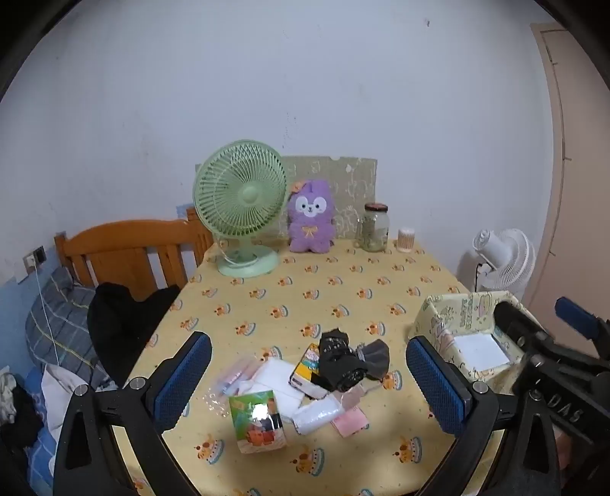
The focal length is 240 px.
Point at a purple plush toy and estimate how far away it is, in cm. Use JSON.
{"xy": [310, 203], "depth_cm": 66.8}
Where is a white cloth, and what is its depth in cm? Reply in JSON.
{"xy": [272, 376], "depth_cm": 28.3}
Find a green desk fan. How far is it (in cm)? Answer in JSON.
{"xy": [240, 188], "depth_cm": 43.4}
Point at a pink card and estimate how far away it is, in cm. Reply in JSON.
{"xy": [352, 421], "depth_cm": 23.6}
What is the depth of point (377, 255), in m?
0.680
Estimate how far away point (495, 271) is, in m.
0.683
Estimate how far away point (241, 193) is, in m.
0.437
